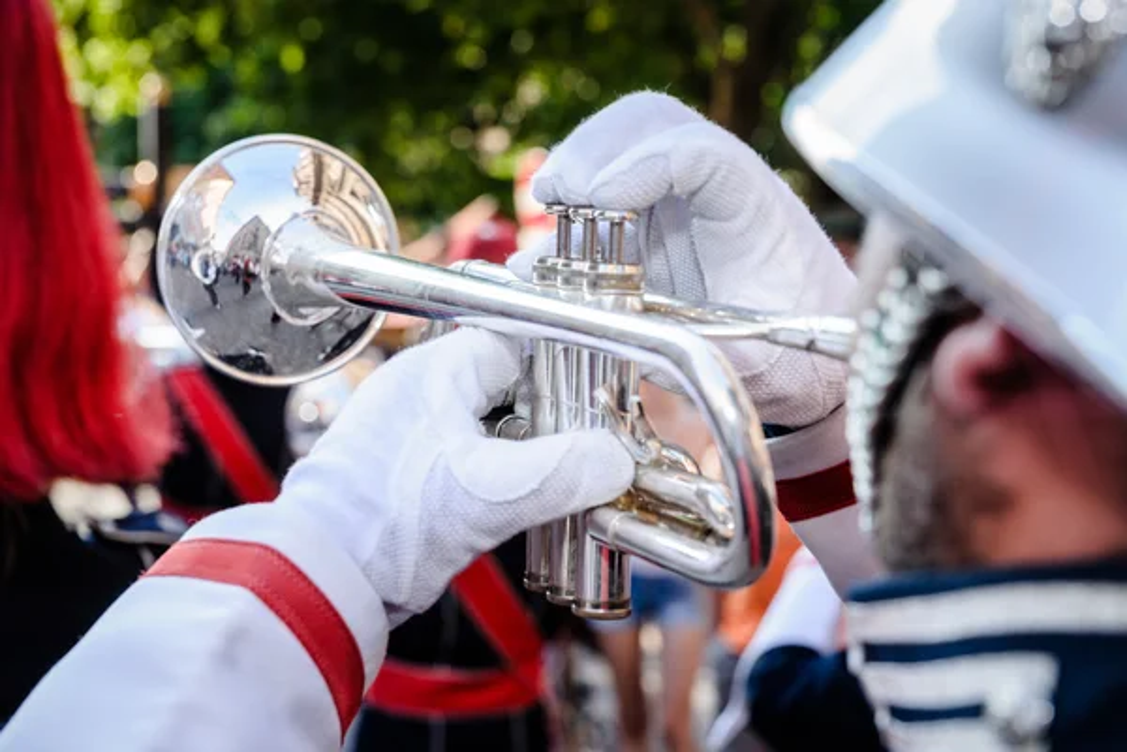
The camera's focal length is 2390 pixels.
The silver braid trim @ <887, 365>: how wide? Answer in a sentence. A grasp on the silver braid trim @ <887, 365> requires a jaw opening of about 2.2cm.
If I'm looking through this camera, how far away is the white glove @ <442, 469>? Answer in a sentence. Seen from the camera, the white glove @ <442, 469> lies at a depth of 106.4cm.
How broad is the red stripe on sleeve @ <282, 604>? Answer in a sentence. The true width of the red stripe on sleeve @ <282, 604> is 2.1cm.
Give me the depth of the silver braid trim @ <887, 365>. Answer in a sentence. The z-distance from the camera to the silver braid trim @ <887, 365> is 87.4cm.
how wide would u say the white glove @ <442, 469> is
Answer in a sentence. To fit around the white glove @ <442, 469>, the fingers should spread 9.8cm.
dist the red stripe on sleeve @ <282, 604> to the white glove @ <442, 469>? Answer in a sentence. From the red stripe on sleeve @ <282, 604> to the white glove @ <442, 469> it is 9.5cm.
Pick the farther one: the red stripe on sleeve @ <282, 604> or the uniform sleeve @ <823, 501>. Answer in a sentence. Ranking the red stripe on sleeve @ <282, 604> and the uniform sleeve @ <823, 501> by depth, the farther comes out as the uniform sleeve.
